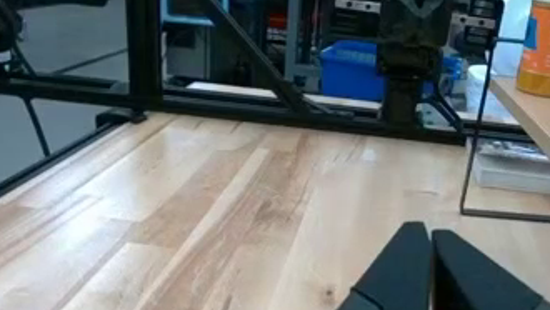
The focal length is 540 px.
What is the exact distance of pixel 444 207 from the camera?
1.798 ft

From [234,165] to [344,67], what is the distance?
5.369 feet

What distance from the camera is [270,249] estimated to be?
1.531 feet

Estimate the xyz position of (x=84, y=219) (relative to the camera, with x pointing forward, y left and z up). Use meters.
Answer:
(0.510, 0.162, -0.056)

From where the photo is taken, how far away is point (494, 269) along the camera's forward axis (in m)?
0.080

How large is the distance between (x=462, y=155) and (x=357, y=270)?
1.067 ft

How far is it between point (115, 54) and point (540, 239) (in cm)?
406.8

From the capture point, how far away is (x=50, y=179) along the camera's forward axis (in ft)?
1.925

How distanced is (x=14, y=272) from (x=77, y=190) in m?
0.141

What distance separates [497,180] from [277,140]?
0.285 meters

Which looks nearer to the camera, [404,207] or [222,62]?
[404,207]

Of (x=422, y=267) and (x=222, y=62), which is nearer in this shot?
(x=422, y=267)

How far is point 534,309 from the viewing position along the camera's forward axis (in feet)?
0.216

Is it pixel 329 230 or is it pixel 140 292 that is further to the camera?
pixel 329 230

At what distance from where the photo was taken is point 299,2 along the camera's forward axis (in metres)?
2.768

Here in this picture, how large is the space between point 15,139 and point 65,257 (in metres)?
2.697

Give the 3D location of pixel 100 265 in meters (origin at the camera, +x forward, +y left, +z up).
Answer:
(0.442, 0.129, -0.084)

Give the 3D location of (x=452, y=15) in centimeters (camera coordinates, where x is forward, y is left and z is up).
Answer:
(55.5, -19.0, 15.0)

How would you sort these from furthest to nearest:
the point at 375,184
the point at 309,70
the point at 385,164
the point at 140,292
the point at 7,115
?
the point at 7,115, the point at 309,70, the point at 385,164, the point at 375,184, the point at 140,292

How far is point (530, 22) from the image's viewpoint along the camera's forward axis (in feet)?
1.318

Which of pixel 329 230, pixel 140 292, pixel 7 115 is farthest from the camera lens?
pixel 7 115

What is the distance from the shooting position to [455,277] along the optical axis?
0.079 meters

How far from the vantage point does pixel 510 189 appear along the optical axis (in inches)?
23.37
